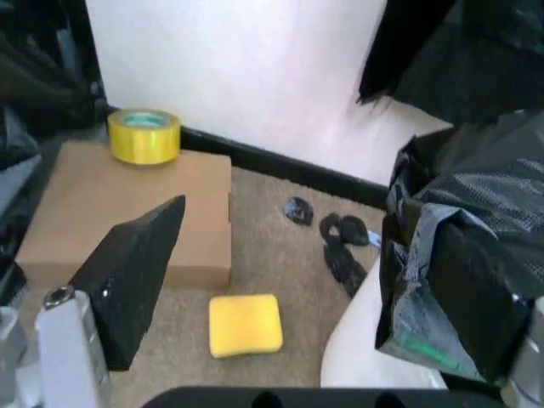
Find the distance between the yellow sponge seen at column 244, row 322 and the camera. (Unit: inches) 17.1 inches
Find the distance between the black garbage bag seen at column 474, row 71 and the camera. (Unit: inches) 15.0 inches
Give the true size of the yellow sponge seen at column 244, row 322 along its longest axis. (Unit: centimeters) 11.2 centimeters
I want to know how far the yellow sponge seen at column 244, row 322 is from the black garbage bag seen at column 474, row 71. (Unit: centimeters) 43.3 centimeters
